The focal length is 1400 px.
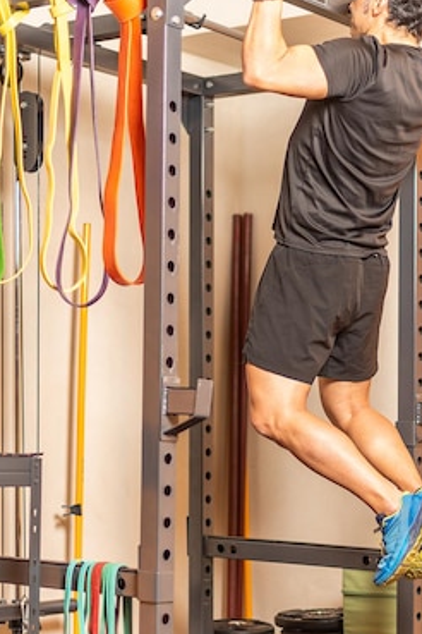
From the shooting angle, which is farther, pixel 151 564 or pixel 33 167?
pixel 33 167

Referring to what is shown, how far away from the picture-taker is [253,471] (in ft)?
18.7

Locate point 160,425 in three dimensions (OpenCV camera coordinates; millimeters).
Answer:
(-121, 258, 3341)

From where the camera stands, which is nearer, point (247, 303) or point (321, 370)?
point (321, 370)

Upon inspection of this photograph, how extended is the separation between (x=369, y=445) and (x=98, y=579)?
1.05 meters

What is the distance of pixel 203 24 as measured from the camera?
13.4 ft

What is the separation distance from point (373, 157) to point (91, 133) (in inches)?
62.2

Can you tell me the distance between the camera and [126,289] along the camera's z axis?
5340 millimetres

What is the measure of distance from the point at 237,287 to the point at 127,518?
106cm

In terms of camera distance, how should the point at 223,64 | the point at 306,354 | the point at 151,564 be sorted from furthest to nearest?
1. the point at 223,64
2. the point at 306,354
3. the point at 151,564

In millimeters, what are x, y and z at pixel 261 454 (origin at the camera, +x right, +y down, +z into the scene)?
(206, 558, 5673)

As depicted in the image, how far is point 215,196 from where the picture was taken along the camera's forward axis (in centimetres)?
570

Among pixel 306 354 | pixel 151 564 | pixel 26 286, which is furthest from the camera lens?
pixel 26 286

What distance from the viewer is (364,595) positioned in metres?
4.72

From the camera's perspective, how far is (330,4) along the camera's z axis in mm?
4186

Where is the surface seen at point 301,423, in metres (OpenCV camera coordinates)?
(0.25, 0.29, 3.85)

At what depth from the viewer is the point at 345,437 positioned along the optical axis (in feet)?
12.7

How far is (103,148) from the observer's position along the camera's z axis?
210 inches

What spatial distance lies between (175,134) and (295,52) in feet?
1.44

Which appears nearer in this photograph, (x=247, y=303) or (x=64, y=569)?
(x=64, y=569)

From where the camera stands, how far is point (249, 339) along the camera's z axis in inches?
156

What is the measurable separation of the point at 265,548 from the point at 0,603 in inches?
35.9

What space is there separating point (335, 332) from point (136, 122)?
92 cm
